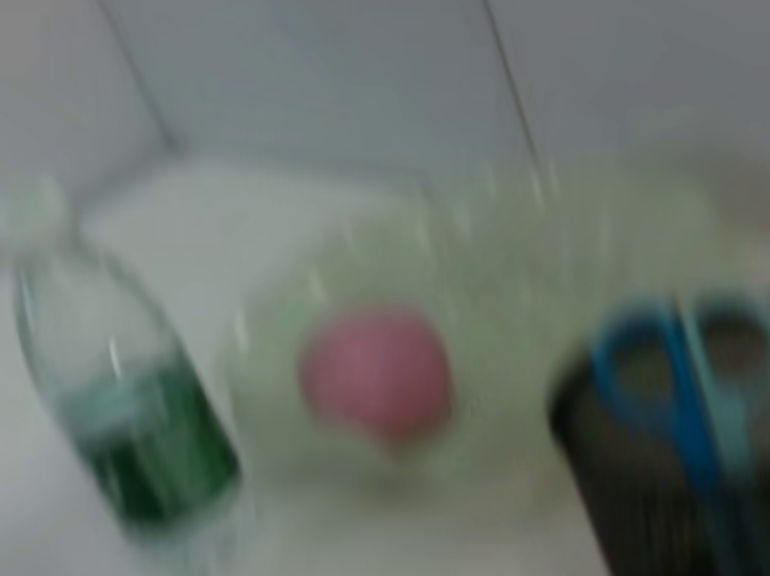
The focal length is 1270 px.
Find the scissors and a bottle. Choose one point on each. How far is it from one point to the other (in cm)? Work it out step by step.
Scissors: at (707, 416), depth ≈ 36.3 cm
Bottle: at (117, 378), depth ≈ 48.5 cm
Difference in the image plane ≈ 17.8 cm
Depth difference = 48.5 - 36.3 = 12.2 cm
Total distance = √(difference in the image plane² + depth difference²) = √(17.8² + 12.2²) = 21.6 cm
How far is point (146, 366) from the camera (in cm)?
48.9
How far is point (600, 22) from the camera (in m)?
0.57
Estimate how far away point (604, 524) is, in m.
0.35
